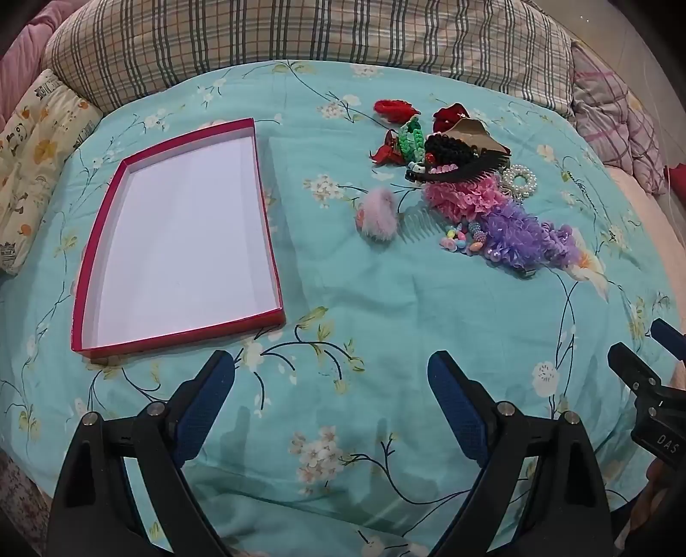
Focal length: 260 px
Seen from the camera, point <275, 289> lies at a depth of 20cm.
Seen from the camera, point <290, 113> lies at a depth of 34cm.
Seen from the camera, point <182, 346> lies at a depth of 18cm.
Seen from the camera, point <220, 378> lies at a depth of 10cm.
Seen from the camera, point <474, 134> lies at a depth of 28cm.
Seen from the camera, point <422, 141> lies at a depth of 29cm.
